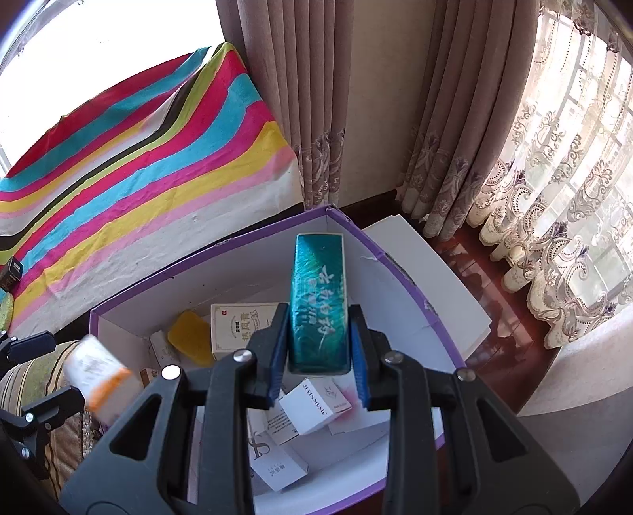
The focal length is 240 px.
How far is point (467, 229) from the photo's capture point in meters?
0.927

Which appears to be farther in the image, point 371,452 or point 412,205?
point 412,205

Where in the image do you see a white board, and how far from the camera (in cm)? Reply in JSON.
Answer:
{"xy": [427, 269], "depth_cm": 33.8}

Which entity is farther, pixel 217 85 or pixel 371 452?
pixel 217 85

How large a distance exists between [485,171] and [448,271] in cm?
50.2

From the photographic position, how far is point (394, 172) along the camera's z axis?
95.6 centimetres

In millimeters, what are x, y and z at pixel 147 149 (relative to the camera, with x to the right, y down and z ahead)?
(-333, -187, 355)

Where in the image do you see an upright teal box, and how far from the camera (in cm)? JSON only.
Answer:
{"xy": [317, 273], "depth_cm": 11.7}

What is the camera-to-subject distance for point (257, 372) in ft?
0.239

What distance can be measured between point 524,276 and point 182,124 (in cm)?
105.2

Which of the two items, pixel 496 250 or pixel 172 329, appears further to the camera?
pixel 496 250

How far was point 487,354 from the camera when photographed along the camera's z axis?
73.3cm

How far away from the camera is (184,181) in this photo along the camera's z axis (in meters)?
0.286

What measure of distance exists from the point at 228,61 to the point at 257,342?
40.8 centimetres

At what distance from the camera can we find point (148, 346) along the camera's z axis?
0.253 meters

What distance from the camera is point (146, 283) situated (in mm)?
193

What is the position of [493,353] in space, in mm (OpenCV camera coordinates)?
(703, 432, 731)

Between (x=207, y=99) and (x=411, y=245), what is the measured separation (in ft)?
1.381

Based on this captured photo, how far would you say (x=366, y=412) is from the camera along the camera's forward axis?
0.197 m
